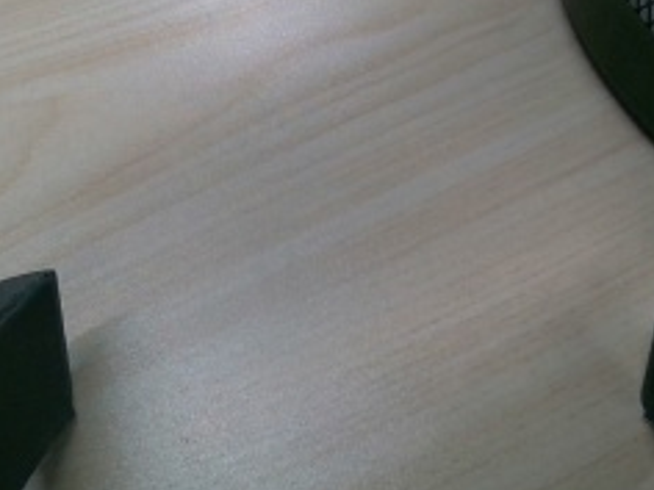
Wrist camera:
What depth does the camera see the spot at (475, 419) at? 0.127 metres
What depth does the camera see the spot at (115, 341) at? 0.132 metres
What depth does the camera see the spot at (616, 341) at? 0.136 metres
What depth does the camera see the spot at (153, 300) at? 0.137 metres
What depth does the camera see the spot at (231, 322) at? 0.135 metres
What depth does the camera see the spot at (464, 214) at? 0.150 metres
